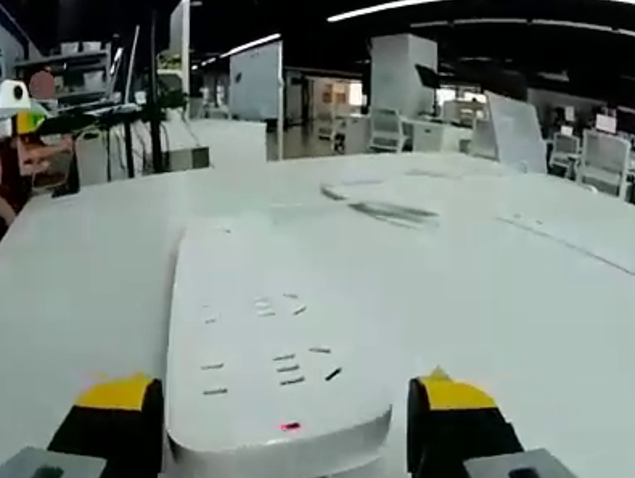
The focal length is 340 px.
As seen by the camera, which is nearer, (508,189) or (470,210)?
(470,210)

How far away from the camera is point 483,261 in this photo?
0.286 metres

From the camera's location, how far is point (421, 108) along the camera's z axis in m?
6.110

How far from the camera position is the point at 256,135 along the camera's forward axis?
6.826ft

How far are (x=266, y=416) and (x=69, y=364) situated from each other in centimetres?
12.4

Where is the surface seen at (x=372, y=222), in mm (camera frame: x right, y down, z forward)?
(60, -17, 369)

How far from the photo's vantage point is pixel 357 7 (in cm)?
432.5

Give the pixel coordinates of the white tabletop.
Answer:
(577,319)

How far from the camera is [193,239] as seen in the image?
21.9cm

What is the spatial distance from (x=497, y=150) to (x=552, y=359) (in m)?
1.192

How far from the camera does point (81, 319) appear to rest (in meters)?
0.170

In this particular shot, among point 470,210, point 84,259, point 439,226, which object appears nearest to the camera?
point 84,259

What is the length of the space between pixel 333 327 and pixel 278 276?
2.02 inches

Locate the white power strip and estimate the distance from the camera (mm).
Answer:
[270,354], 115 mm

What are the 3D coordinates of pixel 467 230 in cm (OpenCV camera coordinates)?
(17.0, -0.8, 35.9)

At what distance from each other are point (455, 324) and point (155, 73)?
1.147m

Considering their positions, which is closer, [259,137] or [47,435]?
[47,435]

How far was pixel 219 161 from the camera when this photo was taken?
2009 millimetres

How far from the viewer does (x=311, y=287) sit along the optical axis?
0.166 m
